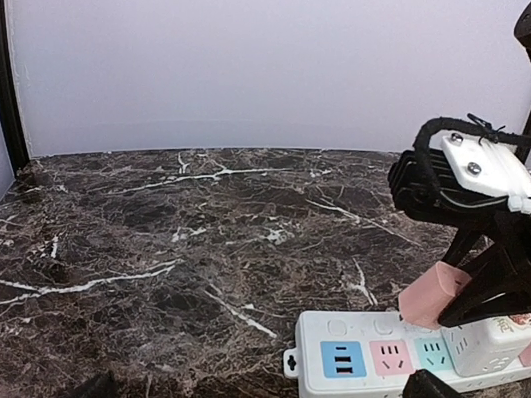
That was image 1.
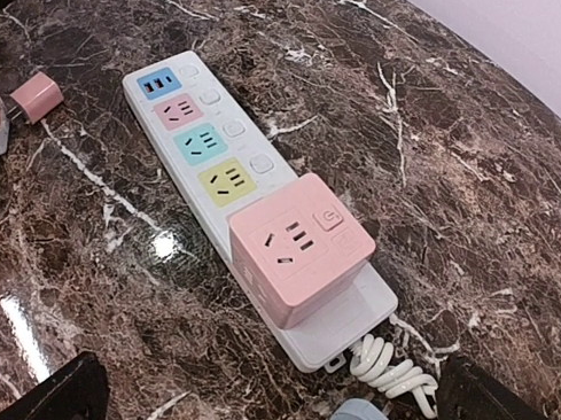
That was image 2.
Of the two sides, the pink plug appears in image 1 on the right.
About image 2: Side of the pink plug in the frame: left.
